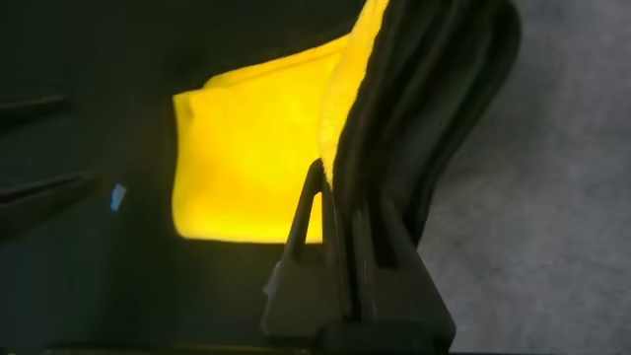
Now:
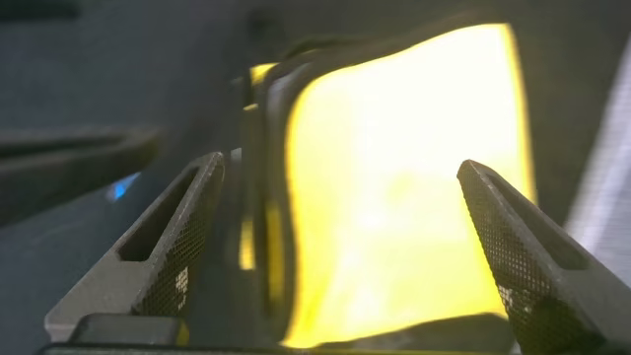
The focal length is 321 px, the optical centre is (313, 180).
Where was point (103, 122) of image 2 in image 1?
[99, 160]
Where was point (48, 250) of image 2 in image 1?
[83, 253]
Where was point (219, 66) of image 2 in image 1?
[159, 105]
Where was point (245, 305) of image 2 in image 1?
[195, 270]
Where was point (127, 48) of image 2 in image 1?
[105, 104]
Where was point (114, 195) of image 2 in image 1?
[113, 206]
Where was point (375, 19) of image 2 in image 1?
[249, 47]
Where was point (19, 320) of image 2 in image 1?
[76, 300]
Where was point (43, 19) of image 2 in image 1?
[56, 94]
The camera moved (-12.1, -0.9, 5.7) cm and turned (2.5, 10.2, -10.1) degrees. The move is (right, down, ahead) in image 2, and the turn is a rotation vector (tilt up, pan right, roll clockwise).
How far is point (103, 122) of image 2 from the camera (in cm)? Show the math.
Same point in image 1: (99, 160)
Lens distortion: small
With the camera's turn undone = (99, 160) rotated by (-2.5, -10.2, 10.1) degrees = (13, 124)
Parallax in x = 13 - 103 = -90 px
Pixels from centre = 13 - 313 = -300 px
Depth = (focal length * move right - pixels from centre * move ahead) / parallax = (321 * (-12.1) - (-300) * 5.7) / (-90) = (-3884.1 - (-1710)) / (-90) = -2174.1 / (-90) = 24.2 cm
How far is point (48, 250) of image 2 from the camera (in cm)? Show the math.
Same point in image 1: (83, 253)
Lens distortion: small
With the camera's turn undone = (83, 253) rotated by (-2.5, -10.2, 10.1) degrees = (-33, 227)
Parallax in x = -33 - 48 = -81 px
Pixels from centre = -33 - 313 = -346 px
Depth = (focal length * move right - pixels from centre * move ahead) / parallax = (321 * (-12.1) - (-346) * 5.7) / (-81) = (-3884.1 - (-1972.2)) / (-81) = -1911.9 / (-81) = 23.6 cm
